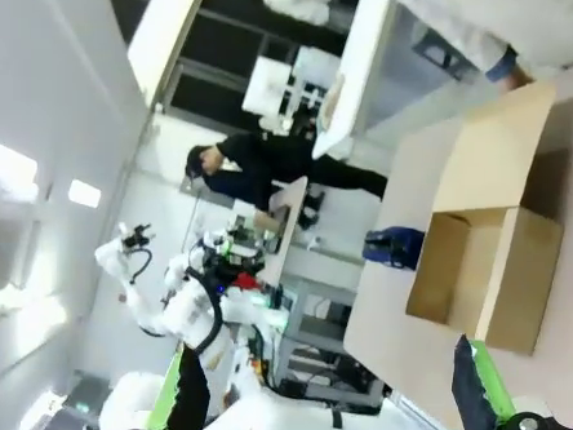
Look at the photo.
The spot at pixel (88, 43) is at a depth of 3.36 m.
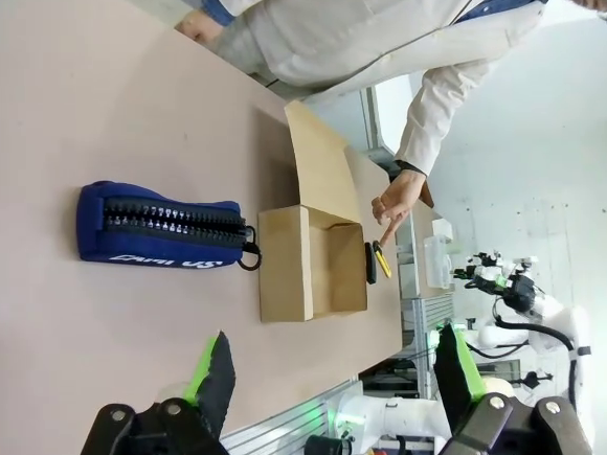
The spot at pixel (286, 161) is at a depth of 0.73 m.
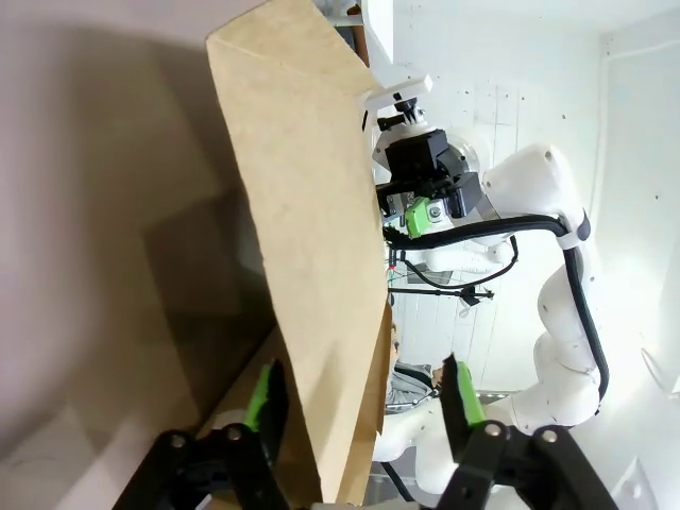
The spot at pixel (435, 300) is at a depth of 3.42 m.
